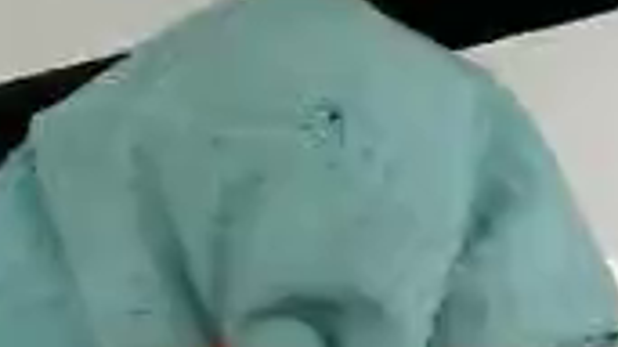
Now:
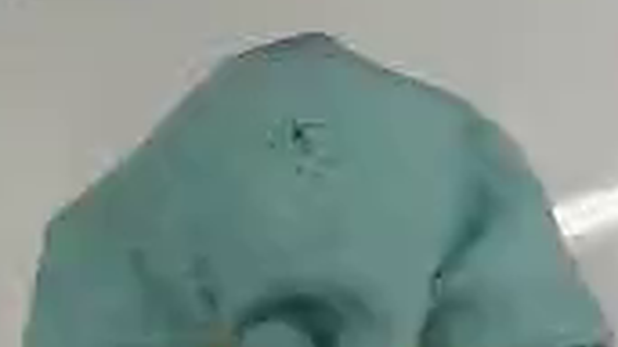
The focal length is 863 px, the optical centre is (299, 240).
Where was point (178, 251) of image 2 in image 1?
moved
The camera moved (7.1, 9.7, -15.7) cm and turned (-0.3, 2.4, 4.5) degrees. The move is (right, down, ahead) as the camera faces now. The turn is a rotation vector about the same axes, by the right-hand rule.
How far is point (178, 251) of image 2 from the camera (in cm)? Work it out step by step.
Same point in image 1: it moved, so can't triangulate
Estimated depth: about 14.6 cm
